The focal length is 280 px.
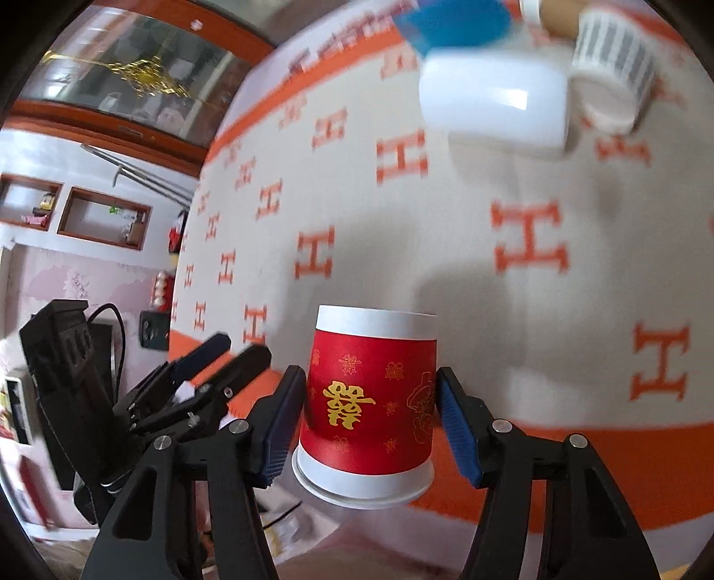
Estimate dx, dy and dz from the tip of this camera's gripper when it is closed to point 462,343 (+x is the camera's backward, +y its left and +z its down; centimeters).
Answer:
(-3.0, -5.5, -1.4)

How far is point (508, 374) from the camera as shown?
0.140 m

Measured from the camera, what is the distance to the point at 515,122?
11.5cm

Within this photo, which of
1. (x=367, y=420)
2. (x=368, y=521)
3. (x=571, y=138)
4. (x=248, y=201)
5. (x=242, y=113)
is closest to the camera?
(x=367, y=420)

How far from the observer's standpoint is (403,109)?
20.3 centimetres

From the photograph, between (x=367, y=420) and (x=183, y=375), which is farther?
(x=183, y=375)

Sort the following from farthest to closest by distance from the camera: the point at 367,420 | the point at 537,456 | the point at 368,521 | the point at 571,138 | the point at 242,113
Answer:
1. the point at 242,113
2. the point at 368,521
3. the point at 571,138
4. the point at 367,420
5. the point at 537,456

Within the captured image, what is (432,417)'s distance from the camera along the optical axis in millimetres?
107

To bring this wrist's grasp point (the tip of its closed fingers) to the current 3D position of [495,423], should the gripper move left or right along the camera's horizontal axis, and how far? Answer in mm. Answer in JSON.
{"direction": "right", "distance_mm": 39}

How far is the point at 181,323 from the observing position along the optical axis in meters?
0.444

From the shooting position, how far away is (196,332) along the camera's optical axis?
387mm

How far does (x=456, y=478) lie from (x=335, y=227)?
0.709ft

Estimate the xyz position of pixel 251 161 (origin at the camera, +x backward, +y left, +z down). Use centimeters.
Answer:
(-35.3, 18.2, -22.5)

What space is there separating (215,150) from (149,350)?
1.405 m

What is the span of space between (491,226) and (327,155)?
7.32 inches

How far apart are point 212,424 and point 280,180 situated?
0.920ft

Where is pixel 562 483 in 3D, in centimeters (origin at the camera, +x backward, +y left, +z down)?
(-5.2, -5.6, 5.1)

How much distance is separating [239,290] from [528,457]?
0.331 meters

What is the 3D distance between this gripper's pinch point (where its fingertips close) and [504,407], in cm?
8.2

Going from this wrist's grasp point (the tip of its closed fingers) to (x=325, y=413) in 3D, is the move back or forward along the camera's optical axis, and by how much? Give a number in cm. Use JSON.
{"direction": "back", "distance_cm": 3.3}

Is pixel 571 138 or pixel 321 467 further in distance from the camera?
pixel 571 138

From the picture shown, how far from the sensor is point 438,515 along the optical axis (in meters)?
0.147

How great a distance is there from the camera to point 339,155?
0.240 m

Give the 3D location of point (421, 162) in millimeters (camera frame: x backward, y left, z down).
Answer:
(-187, -41, -111)

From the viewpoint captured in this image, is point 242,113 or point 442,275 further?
point 242,113

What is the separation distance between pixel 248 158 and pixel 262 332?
292mm

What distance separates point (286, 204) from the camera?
277 mm
